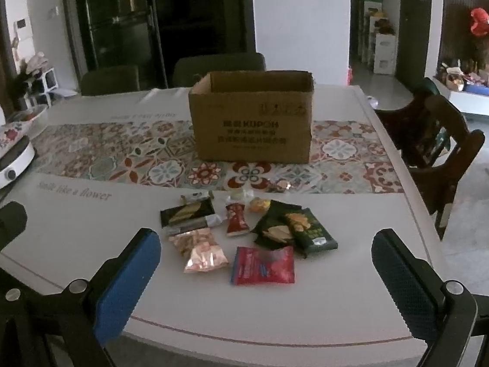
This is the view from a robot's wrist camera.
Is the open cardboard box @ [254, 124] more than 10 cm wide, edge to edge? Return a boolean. True
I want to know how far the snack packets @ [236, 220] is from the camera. In this image, the depth of the snack packets @ [236, 220] is roughly 39.0 cm.
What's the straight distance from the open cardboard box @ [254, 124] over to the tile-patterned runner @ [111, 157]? The open cardboard box @ [254, 124] and the tile-patterned runner @ [111, 157] sit about 38.3 cm from each other.
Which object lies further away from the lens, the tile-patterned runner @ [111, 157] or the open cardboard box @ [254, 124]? Of the tile-patterned runner @ [111, 157] and the open cardboard box @ [254, 124], the one farther from the camera is the tile-patterned runner.
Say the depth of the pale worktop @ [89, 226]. In camera coordinates, the pale worktop @ [89, 226] has a depth of 39.2 cm.
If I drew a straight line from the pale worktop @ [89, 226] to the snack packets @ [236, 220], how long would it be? The 3D distance between the pale worktop @ [89, 226] and the snack packets @ [236, 220] comes to 27.6 cm.
